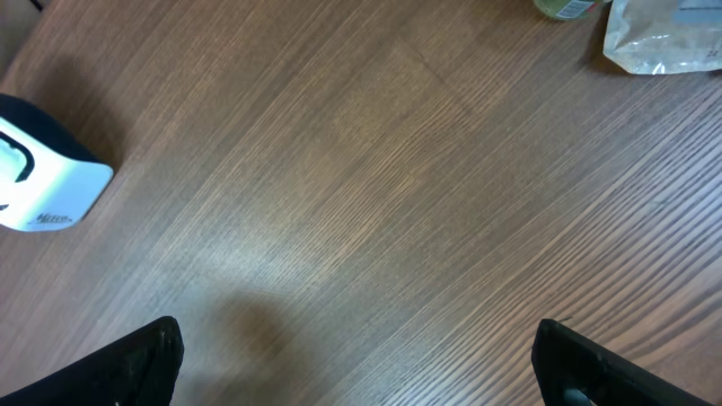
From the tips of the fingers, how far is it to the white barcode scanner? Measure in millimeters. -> 347 mm
